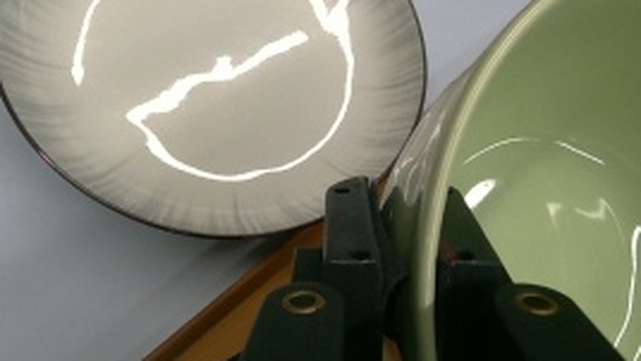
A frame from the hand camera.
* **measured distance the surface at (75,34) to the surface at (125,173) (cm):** 6.8
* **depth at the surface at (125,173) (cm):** 21.2
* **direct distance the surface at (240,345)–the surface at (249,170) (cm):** 7.5
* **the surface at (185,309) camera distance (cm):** 21.4
